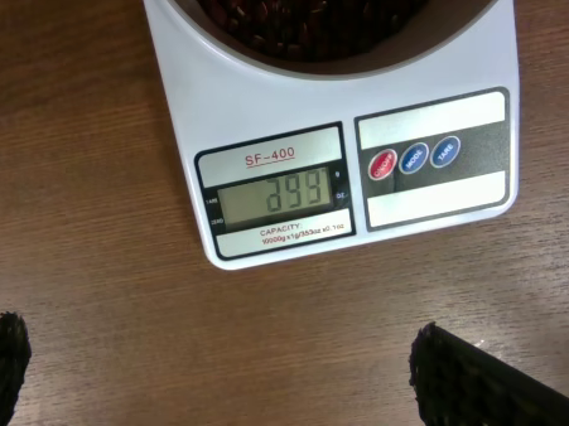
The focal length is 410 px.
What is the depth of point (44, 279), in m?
0.22
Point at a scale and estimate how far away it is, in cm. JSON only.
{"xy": [177, 111], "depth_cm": 18.2}
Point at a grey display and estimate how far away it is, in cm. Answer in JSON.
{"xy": [280, 193], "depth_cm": 19.3}
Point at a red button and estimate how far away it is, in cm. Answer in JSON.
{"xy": [382, 165], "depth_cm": 18.9}
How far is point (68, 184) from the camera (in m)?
0.21
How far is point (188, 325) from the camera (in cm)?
22.6
